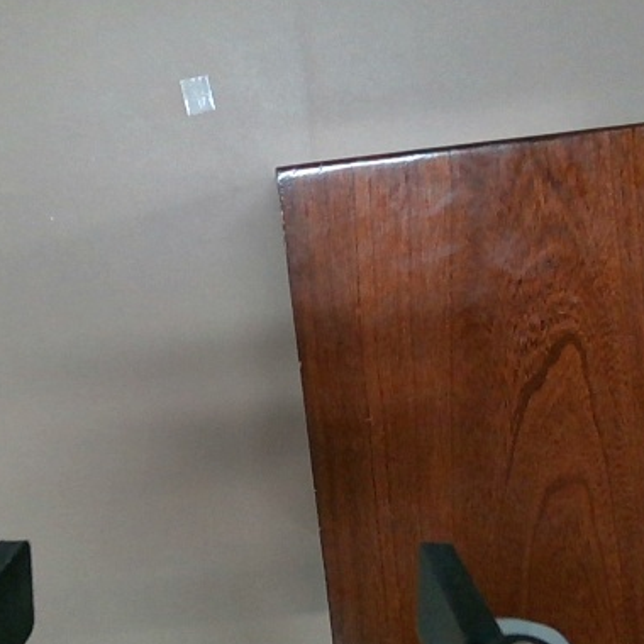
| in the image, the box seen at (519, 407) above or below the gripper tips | above |
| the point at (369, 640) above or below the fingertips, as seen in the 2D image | below |
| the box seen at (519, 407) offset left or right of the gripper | 15.8 centimeters right |
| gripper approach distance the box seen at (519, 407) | 22.0 centimeters |
